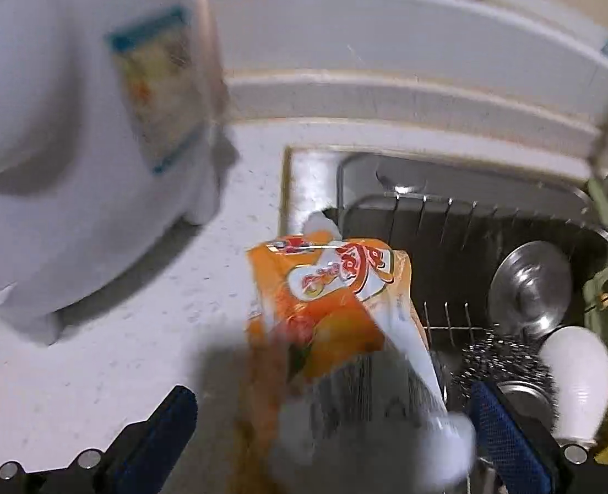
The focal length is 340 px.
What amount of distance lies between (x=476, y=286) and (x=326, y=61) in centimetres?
21.3

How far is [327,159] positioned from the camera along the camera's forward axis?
0.245 metres

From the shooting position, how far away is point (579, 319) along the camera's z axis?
214mm

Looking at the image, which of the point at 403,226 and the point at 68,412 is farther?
the point at 403,226

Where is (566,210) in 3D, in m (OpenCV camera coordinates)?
(0.218, -0.040, 0.222)

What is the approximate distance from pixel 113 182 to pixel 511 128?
32.2 cm

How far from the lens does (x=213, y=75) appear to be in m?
0.174

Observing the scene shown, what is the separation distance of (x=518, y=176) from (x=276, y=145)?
8.02 inches

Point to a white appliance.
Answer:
[27, 131]

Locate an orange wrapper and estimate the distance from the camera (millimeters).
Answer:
(330,313), 120 millimeters

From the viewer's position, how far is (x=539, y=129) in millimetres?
264

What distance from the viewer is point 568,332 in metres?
0.195

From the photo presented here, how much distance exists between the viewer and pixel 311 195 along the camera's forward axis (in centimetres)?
22.1

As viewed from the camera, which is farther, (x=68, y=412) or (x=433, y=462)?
(x=68, y=412)

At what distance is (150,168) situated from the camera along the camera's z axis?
13.2 cm

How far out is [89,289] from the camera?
0.137 metres

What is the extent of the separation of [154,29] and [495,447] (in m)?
0.188

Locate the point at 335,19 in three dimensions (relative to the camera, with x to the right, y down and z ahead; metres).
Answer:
(0.019, -0.178, 0.219)
